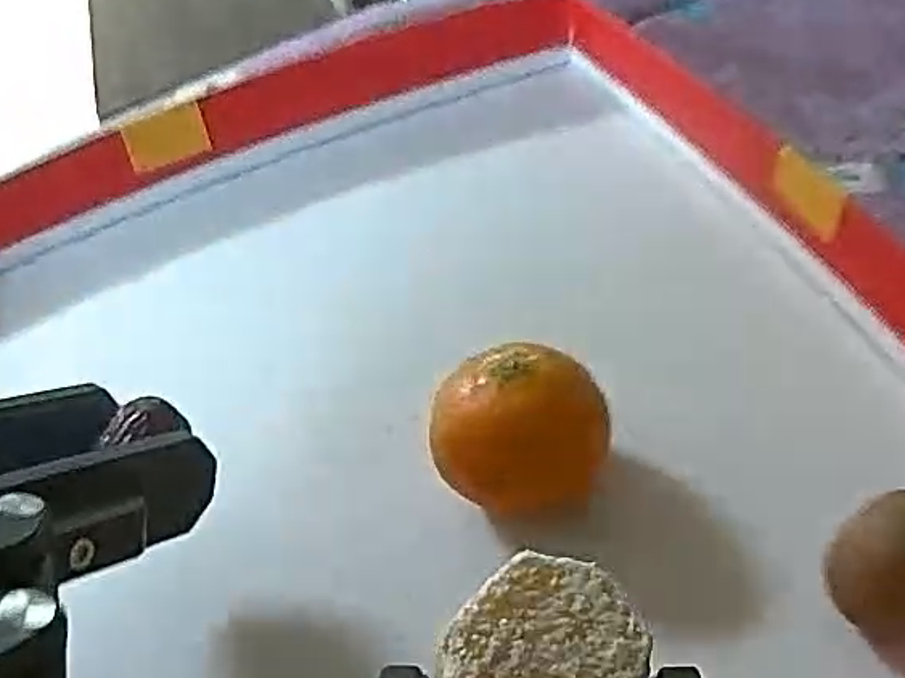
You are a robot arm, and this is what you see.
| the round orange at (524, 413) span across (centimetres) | 3 |
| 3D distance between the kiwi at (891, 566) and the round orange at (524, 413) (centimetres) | 7 |
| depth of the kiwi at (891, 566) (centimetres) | 16 |
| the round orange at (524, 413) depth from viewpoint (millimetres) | 176 |
